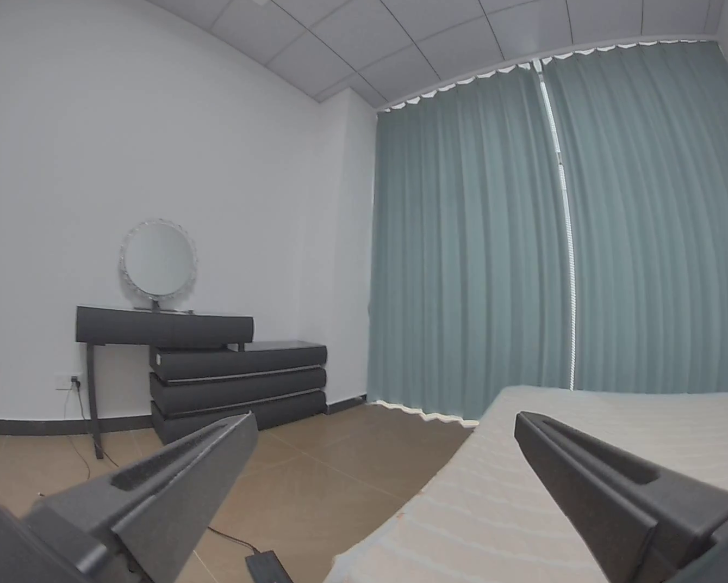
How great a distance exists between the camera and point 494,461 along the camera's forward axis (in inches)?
25.12

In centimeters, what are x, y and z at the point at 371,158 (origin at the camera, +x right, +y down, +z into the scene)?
(6.3, -129.9, 259.9)

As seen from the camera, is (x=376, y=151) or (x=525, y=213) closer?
(x=525, y=213)

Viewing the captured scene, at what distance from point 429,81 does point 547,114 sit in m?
1.13

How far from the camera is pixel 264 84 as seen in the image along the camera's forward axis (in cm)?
207.1

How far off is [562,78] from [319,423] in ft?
10.57

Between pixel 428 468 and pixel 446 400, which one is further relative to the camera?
pixel 446 400

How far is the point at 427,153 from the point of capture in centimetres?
229.3

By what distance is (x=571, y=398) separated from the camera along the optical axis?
1137mm

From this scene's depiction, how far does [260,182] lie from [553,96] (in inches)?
95.18

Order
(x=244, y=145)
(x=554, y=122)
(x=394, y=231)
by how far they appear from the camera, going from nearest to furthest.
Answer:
(x=554, y=122) < (x=244, y=145) < (x=394, y=231)

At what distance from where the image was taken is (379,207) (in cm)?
256.7

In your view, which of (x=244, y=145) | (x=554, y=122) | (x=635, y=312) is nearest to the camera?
(x=635, y=312)

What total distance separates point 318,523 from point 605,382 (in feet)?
5.79

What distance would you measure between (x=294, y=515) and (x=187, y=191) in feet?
6.43

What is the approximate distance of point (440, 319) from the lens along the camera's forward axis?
2.13 meters

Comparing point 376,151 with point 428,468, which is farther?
point 376,151

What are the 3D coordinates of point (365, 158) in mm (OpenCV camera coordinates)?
(4, -1273, 2537)

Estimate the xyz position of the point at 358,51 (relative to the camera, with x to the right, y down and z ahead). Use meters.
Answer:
(-0.079, -1.974, 1.884)

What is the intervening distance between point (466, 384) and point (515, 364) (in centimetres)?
39.5

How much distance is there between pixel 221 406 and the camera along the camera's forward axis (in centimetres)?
152.0

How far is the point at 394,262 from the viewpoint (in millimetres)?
2423

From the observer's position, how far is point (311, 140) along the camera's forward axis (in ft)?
8.22
